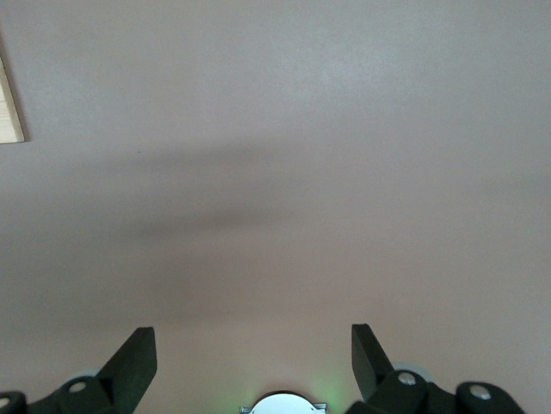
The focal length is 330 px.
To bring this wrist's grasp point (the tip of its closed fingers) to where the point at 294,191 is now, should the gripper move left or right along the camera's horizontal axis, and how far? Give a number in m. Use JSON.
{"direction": "right", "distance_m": 0.040}

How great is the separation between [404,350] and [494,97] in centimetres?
49.2

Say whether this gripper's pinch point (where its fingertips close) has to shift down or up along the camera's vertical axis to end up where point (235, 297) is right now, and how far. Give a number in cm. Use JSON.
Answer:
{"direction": "down", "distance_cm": 10.9}

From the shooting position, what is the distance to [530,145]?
1.788 ft

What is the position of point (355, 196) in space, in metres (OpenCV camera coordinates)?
(0.135, -0.021, 0.574)

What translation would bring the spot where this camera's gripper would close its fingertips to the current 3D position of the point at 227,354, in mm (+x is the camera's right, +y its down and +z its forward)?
(-91, 238, 512)

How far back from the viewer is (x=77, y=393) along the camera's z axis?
3.92 inches

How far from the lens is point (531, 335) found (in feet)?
2.150

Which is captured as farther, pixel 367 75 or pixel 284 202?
pixel 284 202

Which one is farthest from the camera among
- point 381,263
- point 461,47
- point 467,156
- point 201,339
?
point 201,339

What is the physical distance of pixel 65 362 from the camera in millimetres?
686

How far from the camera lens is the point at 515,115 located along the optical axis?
20.91 inches

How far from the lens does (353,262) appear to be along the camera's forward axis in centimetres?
61.2

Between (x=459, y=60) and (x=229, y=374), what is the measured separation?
712mm

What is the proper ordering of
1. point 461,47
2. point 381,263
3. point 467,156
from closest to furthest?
1. point 461,47
2. point 467,156
3. point 381,263

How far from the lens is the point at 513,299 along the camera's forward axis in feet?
2.073

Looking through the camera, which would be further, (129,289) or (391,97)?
(129,289)

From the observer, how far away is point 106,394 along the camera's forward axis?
0.349ft

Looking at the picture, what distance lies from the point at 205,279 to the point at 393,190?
376 millimetres

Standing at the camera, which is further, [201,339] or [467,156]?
[201,339]

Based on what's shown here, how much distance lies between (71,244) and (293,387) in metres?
0.525

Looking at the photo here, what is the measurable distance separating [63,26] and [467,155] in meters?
0.670

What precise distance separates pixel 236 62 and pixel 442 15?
31.6 cm

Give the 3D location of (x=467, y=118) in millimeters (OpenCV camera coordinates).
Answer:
(307, -145, 534)

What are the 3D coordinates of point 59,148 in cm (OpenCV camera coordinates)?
(-36.5, -10.0, 55.4)

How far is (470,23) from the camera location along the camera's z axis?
49.2 cm

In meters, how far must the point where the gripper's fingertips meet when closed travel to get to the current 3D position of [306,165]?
0.421
